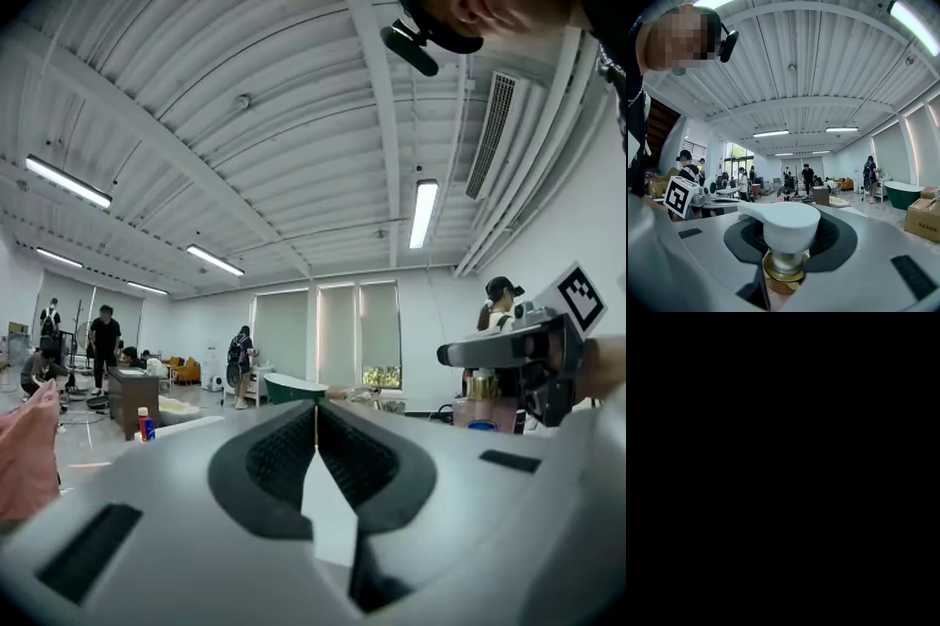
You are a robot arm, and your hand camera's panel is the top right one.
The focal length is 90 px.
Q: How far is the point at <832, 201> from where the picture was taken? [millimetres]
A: 2570 mm
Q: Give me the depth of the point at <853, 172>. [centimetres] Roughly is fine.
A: 413 cm
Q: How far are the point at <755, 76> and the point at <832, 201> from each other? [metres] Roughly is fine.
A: 3.78 m
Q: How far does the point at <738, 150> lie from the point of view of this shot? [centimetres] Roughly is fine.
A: 545 cm
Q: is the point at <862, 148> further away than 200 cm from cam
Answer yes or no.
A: Yes
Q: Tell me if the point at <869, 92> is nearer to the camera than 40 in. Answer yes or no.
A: No
